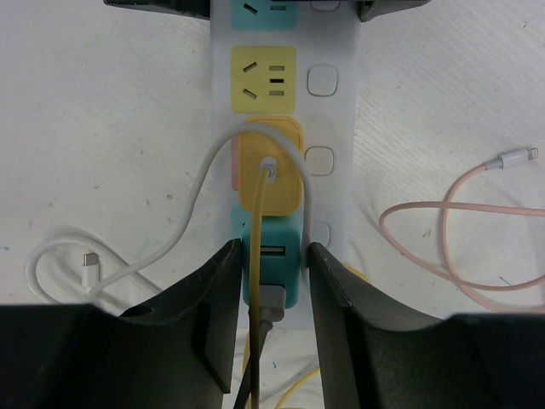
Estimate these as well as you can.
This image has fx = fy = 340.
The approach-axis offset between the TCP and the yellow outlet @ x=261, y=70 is 0.09 m.
